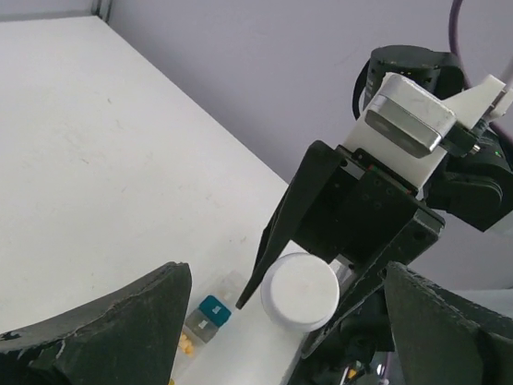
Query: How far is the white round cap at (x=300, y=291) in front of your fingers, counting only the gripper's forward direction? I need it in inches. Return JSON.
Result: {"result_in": 0.8}
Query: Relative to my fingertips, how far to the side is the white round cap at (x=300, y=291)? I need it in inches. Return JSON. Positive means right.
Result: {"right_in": 0.3}
